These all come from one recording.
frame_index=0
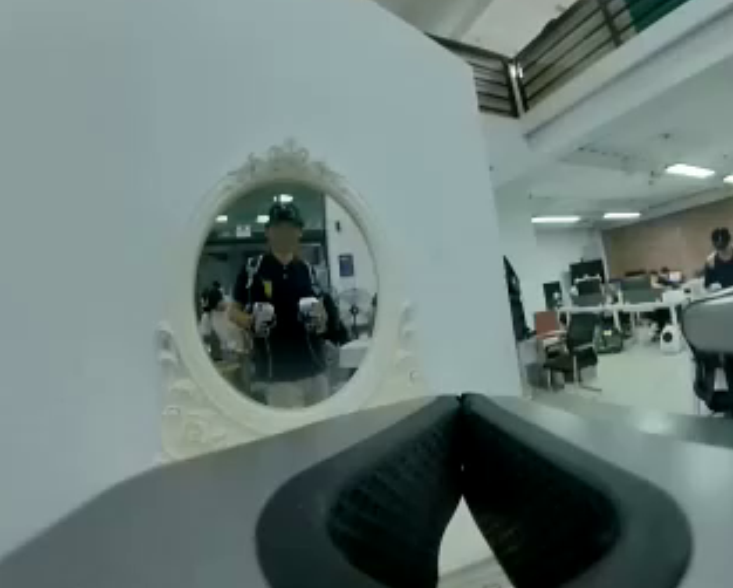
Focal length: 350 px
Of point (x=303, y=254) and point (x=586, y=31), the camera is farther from point (x=586, y=31).
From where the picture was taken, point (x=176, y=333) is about 87.6 centimeters away.
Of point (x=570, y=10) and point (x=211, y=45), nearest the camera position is point (x=211, y=45).
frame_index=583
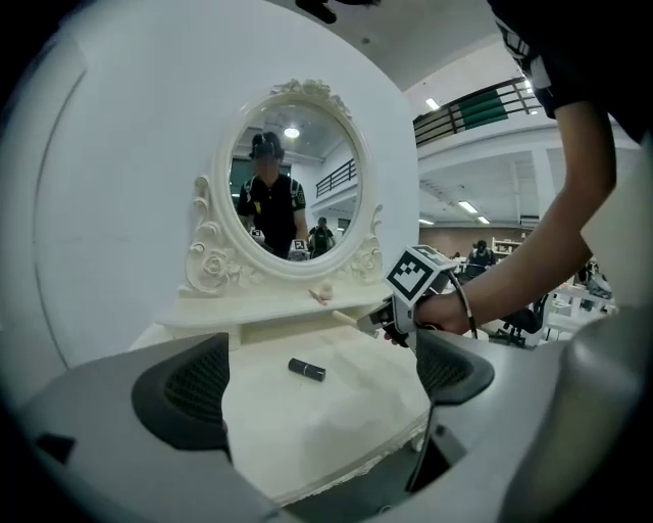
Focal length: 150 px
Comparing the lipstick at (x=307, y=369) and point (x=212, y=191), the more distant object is point (x=212, y=191).
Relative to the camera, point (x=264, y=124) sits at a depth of 39.6 centimeters.
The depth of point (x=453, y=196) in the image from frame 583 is 310.7 centimeters.
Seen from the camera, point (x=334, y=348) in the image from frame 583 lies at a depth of 36.0 centimeters.
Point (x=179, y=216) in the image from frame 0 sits 89.0 centimeters from the camera.
